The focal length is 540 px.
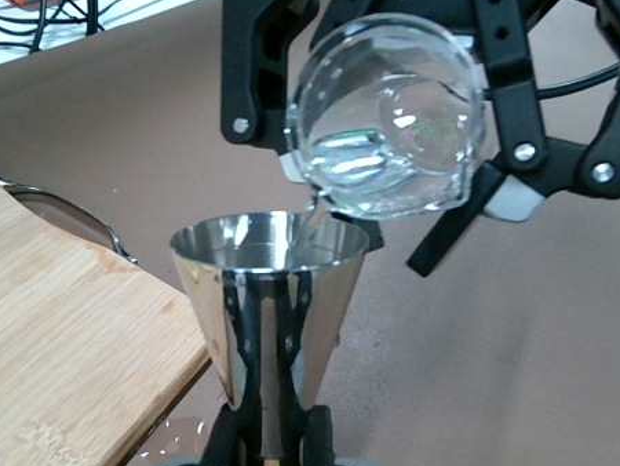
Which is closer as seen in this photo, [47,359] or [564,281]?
[47,359]

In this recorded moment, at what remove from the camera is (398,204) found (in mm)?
147

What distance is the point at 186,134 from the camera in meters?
0.41

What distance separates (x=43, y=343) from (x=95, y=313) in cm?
2.6

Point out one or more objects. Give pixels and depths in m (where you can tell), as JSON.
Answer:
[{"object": "jigger", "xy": [270, 291], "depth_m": 0.113}, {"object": "beaker", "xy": [385, 120]}]

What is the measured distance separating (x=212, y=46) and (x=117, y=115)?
16.6 centimetres

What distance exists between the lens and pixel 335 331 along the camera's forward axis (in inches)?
5.21

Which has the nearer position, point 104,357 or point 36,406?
point 36,406

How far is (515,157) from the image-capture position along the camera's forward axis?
0.15 meters

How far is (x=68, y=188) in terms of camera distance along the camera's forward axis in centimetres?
33.7

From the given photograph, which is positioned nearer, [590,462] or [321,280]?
[321,280]

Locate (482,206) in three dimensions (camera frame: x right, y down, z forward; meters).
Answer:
(0.051, -0.008, 0.159)

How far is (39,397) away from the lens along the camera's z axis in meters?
0.22

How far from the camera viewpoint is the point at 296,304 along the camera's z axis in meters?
0.12

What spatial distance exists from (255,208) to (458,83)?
0.24 metres

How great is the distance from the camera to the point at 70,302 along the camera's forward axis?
25.6 centimetres

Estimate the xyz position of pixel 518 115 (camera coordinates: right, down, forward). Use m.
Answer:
(0.058, -0.033, 0.148)

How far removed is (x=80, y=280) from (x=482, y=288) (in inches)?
9.78
